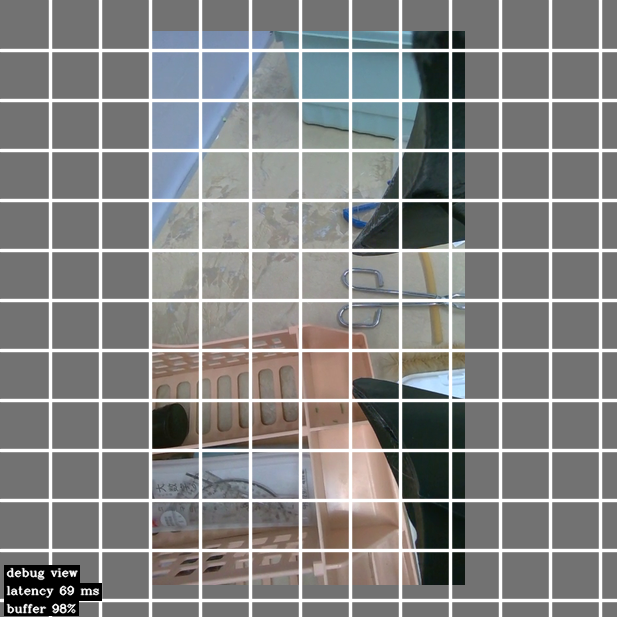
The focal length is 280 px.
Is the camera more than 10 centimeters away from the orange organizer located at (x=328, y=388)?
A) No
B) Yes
B
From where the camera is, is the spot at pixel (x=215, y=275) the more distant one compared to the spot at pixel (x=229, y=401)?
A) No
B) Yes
B
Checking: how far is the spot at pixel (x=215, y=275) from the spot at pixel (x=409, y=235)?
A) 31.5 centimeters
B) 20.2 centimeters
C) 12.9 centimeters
A
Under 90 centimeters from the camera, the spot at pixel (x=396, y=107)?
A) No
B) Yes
B
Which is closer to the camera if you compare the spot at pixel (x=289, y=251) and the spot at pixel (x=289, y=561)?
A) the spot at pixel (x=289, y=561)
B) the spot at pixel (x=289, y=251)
A
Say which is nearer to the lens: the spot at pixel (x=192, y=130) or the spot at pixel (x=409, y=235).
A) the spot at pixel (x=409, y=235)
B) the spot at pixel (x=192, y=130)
A
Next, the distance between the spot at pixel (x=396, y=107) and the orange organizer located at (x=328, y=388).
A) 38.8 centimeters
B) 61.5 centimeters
A
